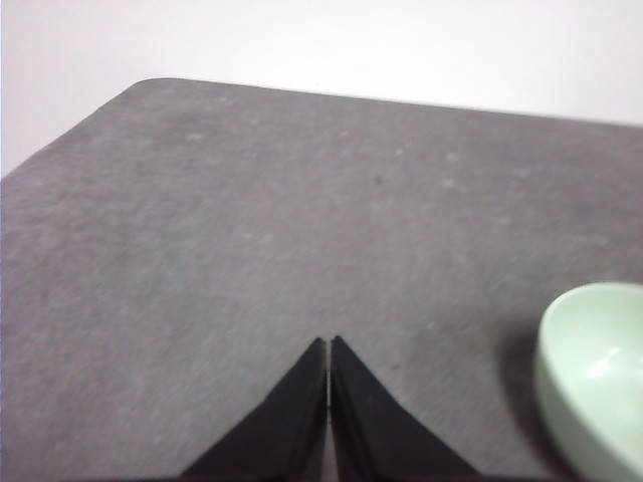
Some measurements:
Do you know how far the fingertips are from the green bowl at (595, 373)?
0.214 m
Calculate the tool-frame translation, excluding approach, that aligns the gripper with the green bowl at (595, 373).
right by 0.153 m; down by 0.093 m
